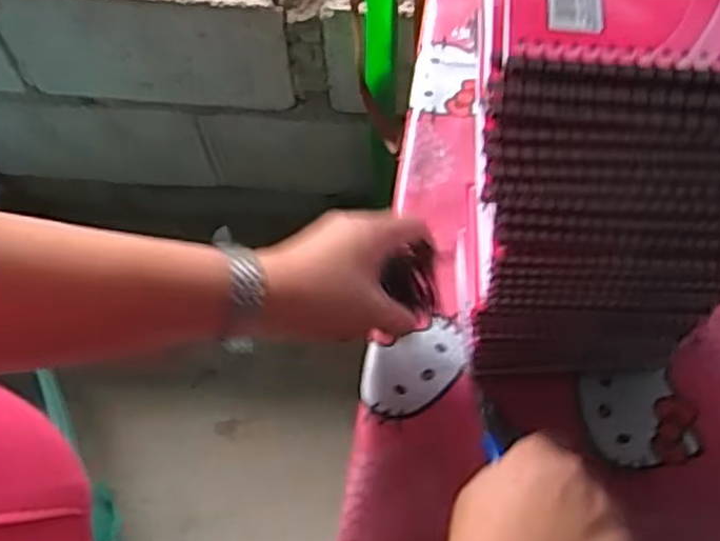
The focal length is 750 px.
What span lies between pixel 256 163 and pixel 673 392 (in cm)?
83.7

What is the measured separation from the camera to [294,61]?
1044mm

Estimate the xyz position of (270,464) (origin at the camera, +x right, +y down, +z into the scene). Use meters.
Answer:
(-0.139, 0.303, 1.209)

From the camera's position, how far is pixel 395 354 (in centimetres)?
51.1

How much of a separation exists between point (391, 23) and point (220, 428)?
699mm

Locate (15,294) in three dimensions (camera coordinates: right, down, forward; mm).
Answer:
(-160, 11, 363)

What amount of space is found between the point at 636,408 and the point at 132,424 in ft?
3.086

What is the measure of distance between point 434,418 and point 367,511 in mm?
70

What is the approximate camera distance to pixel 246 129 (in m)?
1.157

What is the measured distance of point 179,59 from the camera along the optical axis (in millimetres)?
1069

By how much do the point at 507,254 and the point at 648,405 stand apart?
0.624ft

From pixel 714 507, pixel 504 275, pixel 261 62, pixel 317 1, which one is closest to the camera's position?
pixel 504 275

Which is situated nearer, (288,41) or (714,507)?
(714,507)

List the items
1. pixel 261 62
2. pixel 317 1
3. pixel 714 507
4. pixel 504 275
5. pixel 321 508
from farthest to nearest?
pixel 321 508 → pixel 261 62 → pixel 317 1 → pixel 714 507 → pixel 504 275

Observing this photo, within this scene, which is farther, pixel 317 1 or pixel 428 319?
pixel 317 1

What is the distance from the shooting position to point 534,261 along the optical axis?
0.369 meters

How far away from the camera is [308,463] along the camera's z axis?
3.945 feet

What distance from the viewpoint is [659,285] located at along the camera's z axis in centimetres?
37.9

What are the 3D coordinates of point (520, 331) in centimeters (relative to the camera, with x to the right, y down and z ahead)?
(9.4, 3.5, 43.9)

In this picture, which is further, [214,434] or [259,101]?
[214,434]

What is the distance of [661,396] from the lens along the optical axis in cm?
48.6

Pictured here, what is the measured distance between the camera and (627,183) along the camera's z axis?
310 millimetres

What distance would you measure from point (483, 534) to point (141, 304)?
205 millimetres
